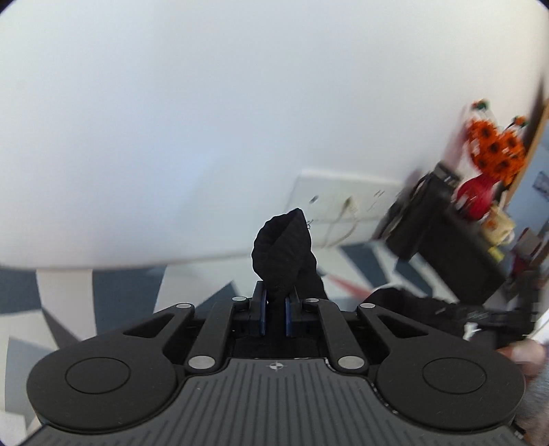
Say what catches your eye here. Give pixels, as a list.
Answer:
- black garment [281,250]

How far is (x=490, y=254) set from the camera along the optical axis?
45.3 cm

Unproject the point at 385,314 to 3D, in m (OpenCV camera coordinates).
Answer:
(0.041, 0.033, 0.086)

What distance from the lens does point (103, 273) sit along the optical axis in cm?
29.7

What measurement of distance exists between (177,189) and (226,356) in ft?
0.875

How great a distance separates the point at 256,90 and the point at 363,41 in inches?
6.71

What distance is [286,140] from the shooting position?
0.323 metres

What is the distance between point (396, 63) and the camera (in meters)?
0.307

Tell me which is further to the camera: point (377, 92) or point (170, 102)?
point (377, 92)

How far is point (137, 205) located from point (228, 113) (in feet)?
0.508

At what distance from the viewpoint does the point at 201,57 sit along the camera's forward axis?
8.19 inches

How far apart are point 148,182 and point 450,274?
681 millimetres

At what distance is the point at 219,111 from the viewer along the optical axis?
10.16 inches

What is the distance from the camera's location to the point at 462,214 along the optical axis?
0.557 m

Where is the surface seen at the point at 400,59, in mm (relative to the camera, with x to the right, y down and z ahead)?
(198, -264, 305)

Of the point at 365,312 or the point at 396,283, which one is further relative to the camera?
the point at 396,283

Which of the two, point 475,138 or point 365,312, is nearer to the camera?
point 365,312

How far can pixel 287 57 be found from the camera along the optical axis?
0.807 feet
